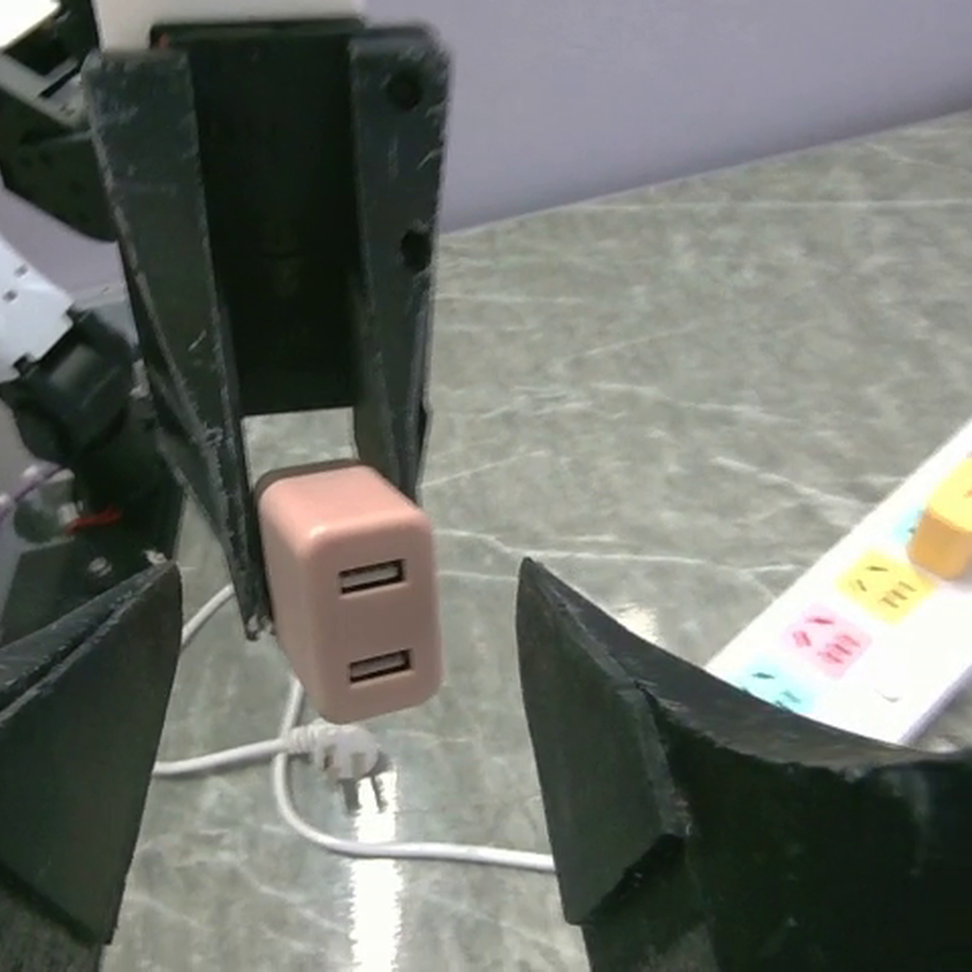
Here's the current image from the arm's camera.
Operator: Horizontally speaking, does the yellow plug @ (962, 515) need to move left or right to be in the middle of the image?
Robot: left
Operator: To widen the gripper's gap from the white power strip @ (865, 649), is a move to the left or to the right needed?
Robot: left
